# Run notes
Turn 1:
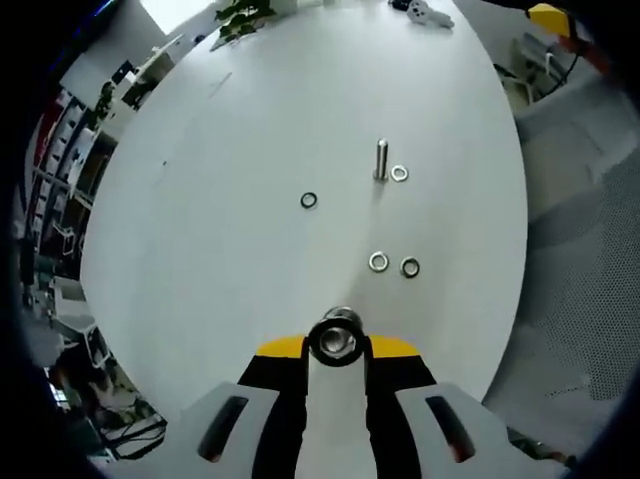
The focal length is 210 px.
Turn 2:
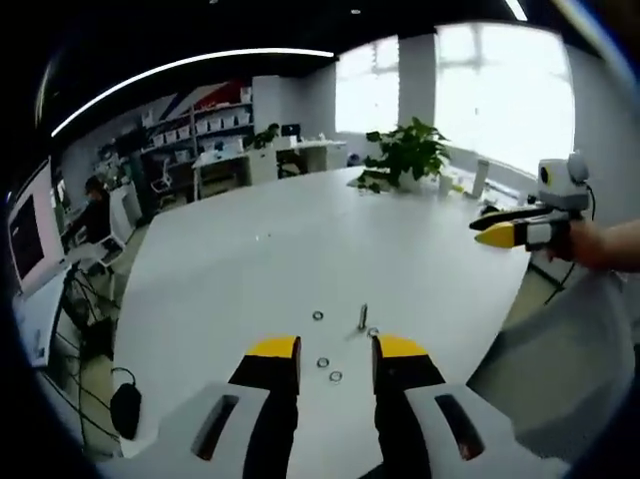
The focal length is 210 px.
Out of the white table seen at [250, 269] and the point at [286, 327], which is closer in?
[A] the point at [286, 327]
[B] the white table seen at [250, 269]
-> A
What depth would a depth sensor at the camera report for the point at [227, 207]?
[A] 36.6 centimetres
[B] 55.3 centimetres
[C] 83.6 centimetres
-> C
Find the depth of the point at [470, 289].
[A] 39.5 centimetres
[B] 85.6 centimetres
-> A
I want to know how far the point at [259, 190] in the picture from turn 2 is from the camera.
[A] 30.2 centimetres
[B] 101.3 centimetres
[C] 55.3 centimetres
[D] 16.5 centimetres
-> B
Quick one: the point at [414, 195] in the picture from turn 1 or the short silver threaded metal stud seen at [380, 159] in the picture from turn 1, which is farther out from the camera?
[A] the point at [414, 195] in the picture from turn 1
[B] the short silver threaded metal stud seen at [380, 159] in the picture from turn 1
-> A
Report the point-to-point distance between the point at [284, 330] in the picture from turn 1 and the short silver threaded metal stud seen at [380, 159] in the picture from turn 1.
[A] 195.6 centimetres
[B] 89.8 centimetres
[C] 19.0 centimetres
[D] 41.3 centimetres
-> C
